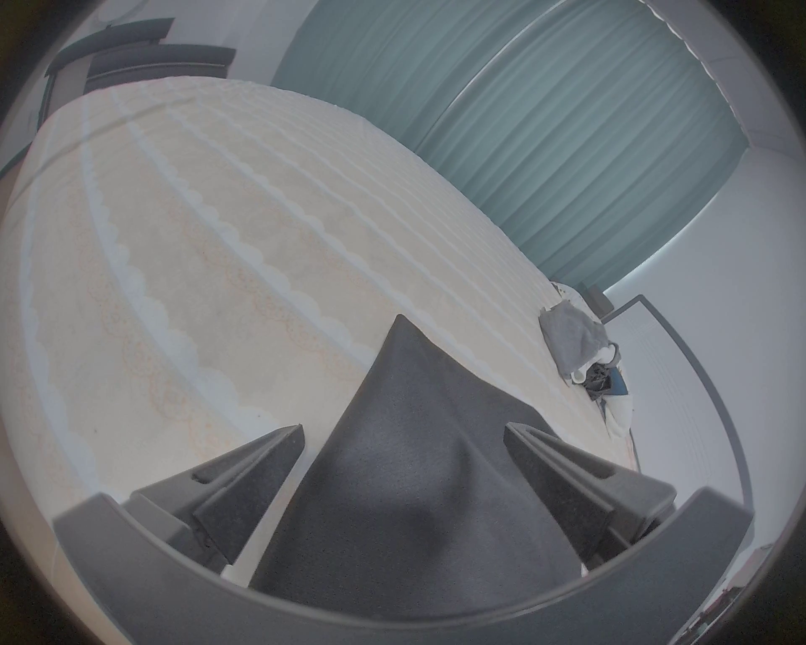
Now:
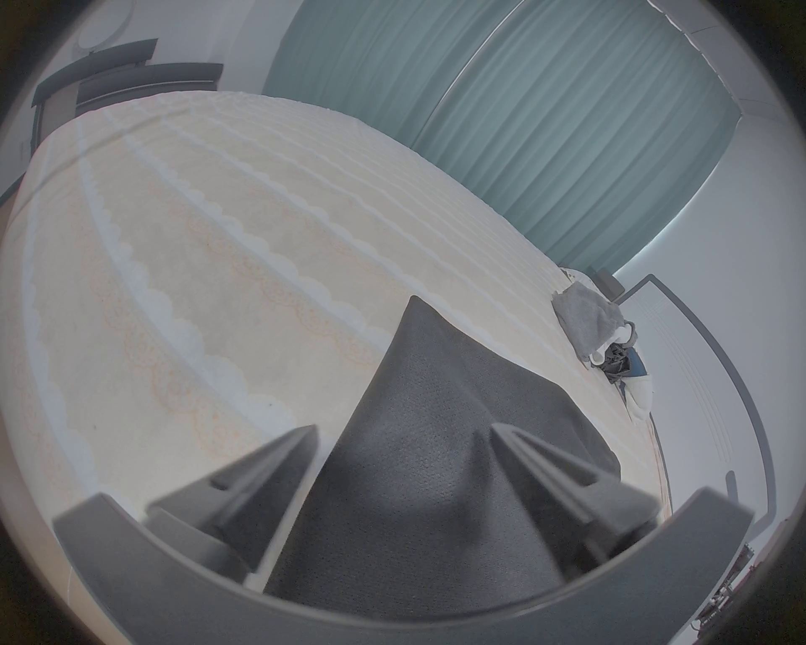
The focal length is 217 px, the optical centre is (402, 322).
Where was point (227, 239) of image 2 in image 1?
[223, 247]
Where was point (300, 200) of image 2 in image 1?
[297, 207]
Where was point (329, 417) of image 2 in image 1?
[312, 429]
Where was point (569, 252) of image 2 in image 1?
[562, 266]
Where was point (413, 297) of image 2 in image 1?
[399, 316]
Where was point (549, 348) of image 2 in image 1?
[531, 366]
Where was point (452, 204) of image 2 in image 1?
[449, 215]
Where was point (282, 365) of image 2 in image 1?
[271, 379]
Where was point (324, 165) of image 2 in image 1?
[325, 169]
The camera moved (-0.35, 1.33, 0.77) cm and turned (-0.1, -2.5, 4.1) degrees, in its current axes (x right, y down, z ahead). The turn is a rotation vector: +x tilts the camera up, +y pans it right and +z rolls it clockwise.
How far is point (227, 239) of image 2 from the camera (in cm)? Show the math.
Same point in image 1: (223, 247)
Lens distortion: too large to triangulate
Depth by eye ≈ 11.8 cm
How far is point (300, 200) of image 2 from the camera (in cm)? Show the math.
Same point in image 1: (297, 207)
Lens distortion: too large to triangulate
Depth by eye ≈ 18.4 cm
